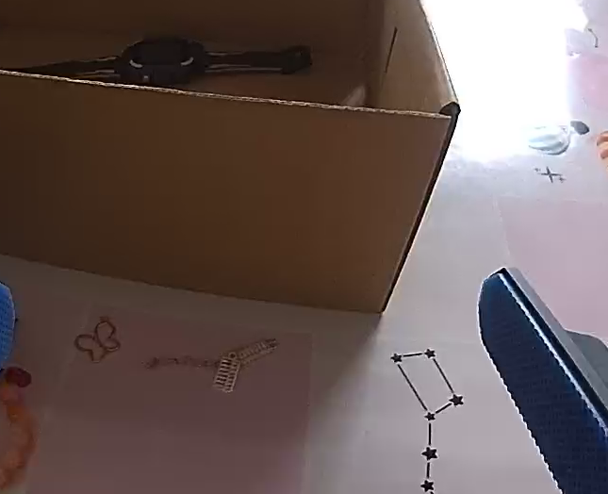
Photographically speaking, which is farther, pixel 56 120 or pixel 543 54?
pixel 543 54

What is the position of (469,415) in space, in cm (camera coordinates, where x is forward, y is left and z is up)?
(22.8, -6.8, -7.1)

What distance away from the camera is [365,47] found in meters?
0.360

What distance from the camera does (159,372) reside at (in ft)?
0.741

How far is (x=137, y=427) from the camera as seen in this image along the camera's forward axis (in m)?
0.209

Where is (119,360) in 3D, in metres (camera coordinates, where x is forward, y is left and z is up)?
(0.226, 0.073, -0.048)

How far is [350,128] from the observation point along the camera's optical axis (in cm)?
17.1

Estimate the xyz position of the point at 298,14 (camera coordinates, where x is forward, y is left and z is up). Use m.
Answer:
(0.362, 0.002, 0.152)

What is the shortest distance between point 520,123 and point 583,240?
0.336 ft

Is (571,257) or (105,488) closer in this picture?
(105,488)

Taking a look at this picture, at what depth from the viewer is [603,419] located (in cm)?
7.5

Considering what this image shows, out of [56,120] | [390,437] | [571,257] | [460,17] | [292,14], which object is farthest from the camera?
[460,17]

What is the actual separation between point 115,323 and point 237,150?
10.2 centimetres

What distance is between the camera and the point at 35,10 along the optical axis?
0.358 m

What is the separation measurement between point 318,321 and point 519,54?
29.9 centimetres

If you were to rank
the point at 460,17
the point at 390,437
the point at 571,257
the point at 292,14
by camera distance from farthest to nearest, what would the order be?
1. the point at 460,17
2. the point at 292,14
3. the point at 571,257
4. the point at 390,437

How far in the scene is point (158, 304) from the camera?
24.6 cm

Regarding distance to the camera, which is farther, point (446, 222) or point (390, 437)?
point (446, 222)

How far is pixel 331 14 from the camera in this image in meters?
0.361

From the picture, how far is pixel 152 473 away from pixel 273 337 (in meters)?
0.077

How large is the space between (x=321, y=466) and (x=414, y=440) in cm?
3.8

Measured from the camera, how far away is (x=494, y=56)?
0.417 m

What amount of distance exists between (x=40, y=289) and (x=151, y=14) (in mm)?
217
